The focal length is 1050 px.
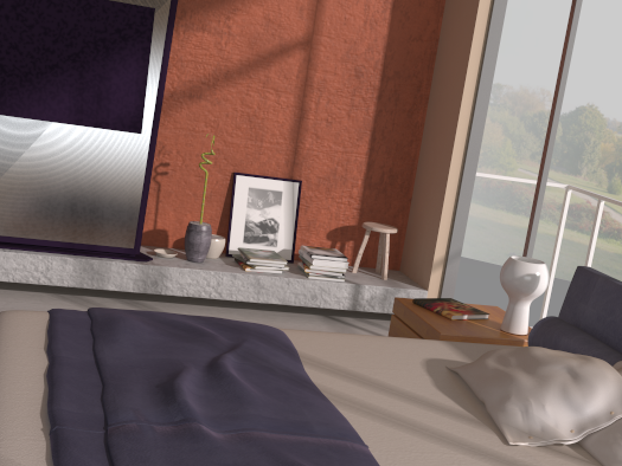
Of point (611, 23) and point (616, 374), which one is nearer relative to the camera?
point (616, 374)

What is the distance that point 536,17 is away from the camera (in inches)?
911

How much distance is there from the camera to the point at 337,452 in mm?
2891

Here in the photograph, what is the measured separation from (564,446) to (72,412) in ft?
4.95

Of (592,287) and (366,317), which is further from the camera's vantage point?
(366,317)

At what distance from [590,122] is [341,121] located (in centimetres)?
1691

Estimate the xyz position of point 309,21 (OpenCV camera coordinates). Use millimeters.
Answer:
(-3, -1366, 6901)

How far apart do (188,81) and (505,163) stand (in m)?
17.7

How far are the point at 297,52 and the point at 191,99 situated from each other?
758 mm

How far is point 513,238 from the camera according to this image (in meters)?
23.8

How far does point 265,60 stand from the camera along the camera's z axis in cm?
688

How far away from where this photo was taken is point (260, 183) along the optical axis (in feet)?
23.0

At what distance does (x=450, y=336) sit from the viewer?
4539mm

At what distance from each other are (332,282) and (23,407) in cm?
383

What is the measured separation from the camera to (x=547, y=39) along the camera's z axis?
75.7 feet

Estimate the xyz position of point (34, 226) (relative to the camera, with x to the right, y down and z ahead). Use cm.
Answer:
(-160, -3, 626)

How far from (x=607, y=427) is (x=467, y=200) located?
11.8 feet

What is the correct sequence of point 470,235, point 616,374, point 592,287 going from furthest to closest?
point 470,235 → point 592,287 → point 616,374

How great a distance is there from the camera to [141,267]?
20.9 feet

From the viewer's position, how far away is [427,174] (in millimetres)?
7087

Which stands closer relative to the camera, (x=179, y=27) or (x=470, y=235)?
(x=179, y=27)

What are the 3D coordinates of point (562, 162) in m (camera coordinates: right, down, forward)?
(5.59, -1.58, 23.17)

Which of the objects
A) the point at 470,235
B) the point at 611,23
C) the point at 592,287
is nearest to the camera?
the point at 592,287
